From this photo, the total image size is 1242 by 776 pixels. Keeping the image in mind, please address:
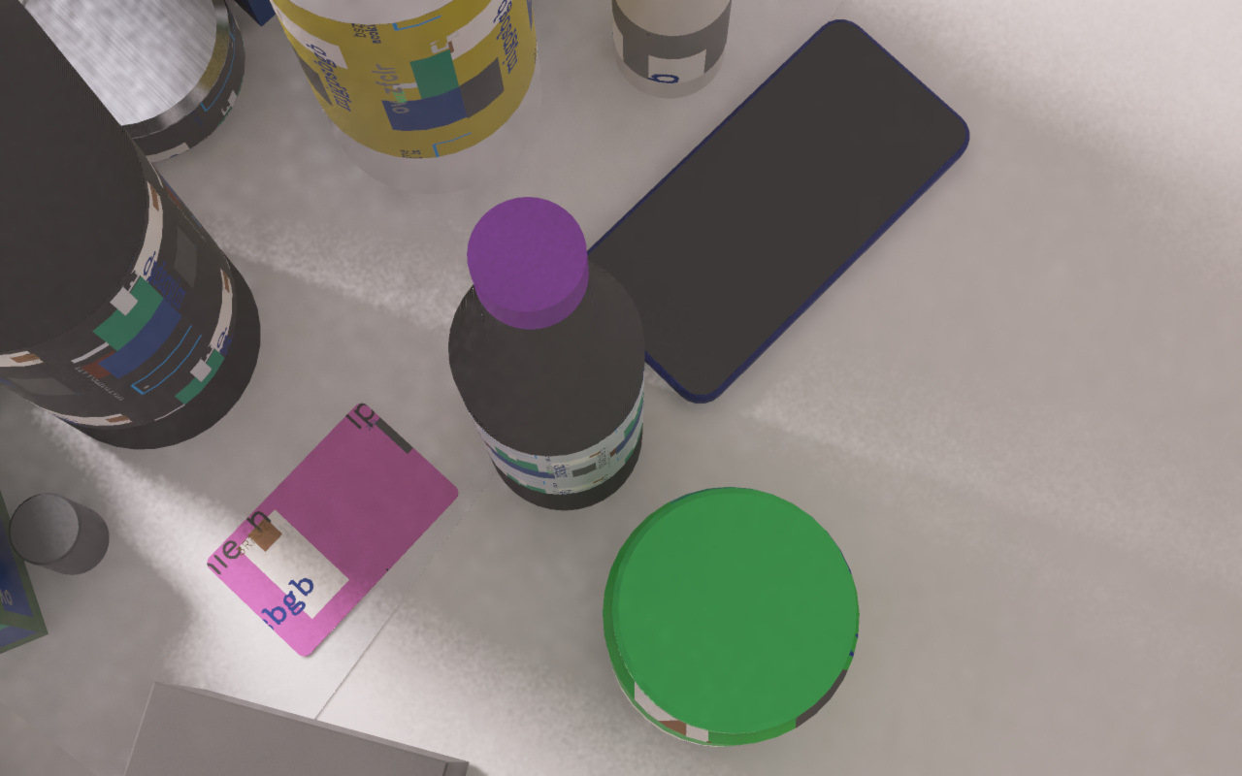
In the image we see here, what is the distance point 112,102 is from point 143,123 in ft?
0.05

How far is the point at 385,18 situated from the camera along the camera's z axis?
50.1cm

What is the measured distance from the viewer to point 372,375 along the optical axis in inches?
25.15

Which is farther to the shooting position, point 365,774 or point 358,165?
point 358,165

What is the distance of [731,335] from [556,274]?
0.767 feet

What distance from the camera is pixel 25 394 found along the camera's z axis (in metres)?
0.55

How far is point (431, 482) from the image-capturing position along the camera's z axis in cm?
62.8

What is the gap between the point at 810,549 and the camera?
51.1 cm

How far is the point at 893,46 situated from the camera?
26.31 inches

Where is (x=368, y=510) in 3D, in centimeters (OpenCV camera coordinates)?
(-9.7, 4.7, 62.6)

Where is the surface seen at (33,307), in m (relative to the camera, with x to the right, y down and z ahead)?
(-0.164, -0.022, 0.458)

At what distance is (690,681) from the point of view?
0.50m

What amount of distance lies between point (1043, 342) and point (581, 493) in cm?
19.4

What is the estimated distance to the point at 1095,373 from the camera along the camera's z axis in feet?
2.09

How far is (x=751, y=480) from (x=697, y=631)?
13.3 centimetres
